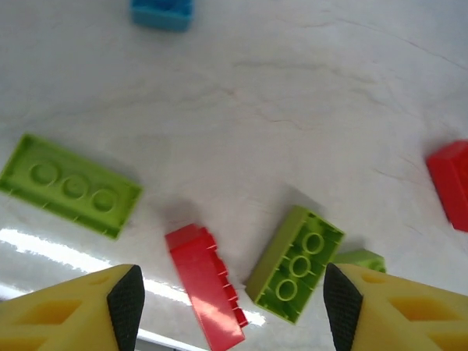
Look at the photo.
In this image, the closer of the long green lego @ [68, 184] and the red lego @ [204, 288] to the gripper's fingertips is the red lego.
Measured from the gripper's fingertips, the closer of the lime green lego @ [296, 264] and the blue lego @ [163, 0] is the lime green lego.
